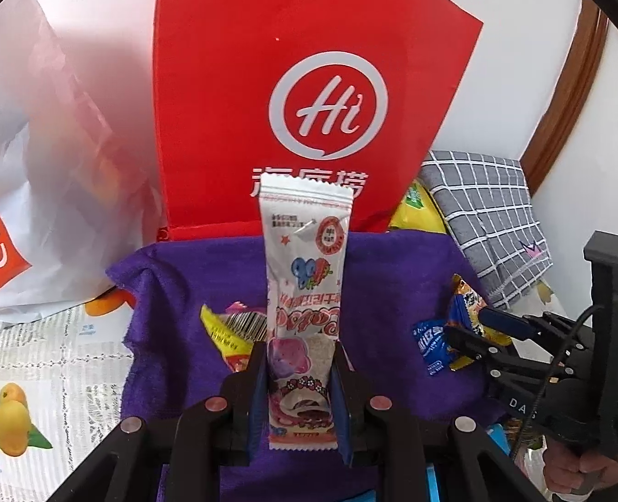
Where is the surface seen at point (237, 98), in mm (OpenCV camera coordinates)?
(-41, -92, 147)

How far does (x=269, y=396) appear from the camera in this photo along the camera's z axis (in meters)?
0.099

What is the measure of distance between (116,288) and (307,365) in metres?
0.202

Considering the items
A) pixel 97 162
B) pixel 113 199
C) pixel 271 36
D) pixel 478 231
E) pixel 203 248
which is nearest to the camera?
pixel 271 36

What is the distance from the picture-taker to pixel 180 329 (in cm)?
19.3

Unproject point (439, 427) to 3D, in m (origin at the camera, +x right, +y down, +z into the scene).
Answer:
(0.039, 0.050, 0.064)

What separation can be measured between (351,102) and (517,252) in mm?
371

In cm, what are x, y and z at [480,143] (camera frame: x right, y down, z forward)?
(30.5, -19.9, 41.3)

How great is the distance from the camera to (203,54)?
0.118m

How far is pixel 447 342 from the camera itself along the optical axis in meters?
0.203

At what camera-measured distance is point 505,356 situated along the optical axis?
0.480 feet

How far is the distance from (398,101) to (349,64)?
0.051 metres

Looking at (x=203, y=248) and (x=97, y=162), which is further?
(x=203, y=248)

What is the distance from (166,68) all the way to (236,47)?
0.039m

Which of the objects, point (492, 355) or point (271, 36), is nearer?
point (271, 36)

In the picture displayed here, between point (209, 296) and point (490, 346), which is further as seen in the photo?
point (209, 296)

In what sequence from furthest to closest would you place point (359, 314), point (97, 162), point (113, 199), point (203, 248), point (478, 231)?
point (478, 231)
point (359, 314)
point (203, 248)
point (113, 199)
point (97, 162)

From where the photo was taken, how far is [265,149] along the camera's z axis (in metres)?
0.182

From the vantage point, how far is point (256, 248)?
0.238 m

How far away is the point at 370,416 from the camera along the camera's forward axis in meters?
0.068

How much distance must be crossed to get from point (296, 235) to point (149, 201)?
0.198 m

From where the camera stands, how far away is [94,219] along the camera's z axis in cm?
15.2

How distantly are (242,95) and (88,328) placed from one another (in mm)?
211
